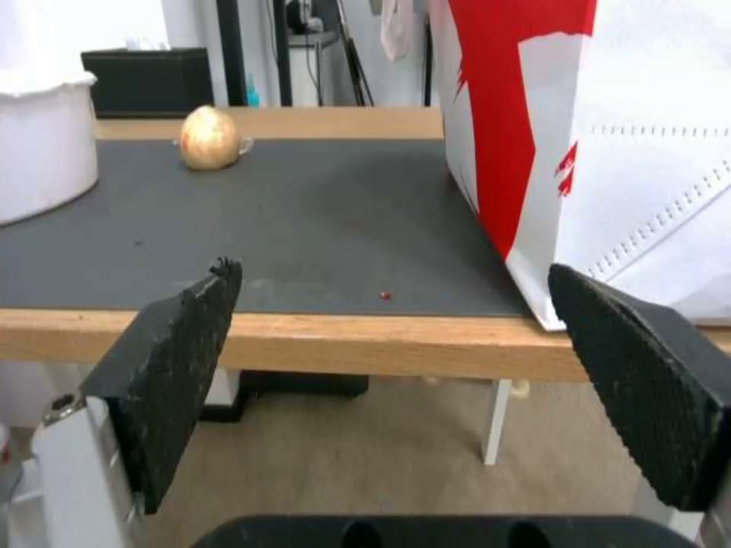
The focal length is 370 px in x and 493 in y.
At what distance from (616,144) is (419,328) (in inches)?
5.82

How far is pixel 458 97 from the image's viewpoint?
0.29 meters

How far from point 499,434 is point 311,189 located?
2.921 ft

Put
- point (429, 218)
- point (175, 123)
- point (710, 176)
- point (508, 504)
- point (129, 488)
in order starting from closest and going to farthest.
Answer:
point (129, 488) → point (710, 176) → point (429, 218) → point (175, 123) → point (508, 504)

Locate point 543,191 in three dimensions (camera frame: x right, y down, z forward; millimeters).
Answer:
(110, -38, 230)

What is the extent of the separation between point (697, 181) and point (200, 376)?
27.6 cm

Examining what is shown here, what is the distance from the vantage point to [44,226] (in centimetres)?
38.1

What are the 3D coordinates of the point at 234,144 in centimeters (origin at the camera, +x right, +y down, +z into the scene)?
(-17.9, -13.1, 50.3)

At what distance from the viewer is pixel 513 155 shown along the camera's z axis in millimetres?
244

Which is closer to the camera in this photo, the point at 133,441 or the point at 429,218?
the point at 133,441

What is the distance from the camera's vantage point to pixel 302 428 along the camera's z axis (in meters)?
1.17

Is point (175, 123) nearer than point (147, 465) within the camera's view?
No

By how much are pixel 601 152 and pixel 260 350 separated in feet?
0.79

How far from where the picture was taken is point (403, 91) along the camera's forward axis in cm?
292.0

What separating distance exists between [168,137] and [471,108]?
0.57m

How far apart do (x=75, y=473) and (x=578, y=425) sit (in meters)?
1.43

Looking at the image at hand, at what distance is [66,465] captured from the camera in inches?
2.44

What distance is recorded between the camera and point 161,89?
731 mm

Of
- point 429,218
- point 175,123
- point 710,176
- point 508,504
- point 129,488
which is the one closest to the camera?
point 129,488

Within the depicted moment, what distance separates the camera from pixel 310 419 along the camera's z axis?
119.8cm

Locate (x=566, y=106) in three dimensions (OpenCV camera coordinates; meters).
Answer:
(0.113, -0.071, 0.208)

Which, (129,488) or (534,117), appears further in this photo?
(534,117)

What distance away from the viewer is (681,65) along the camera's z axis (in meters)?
0.20
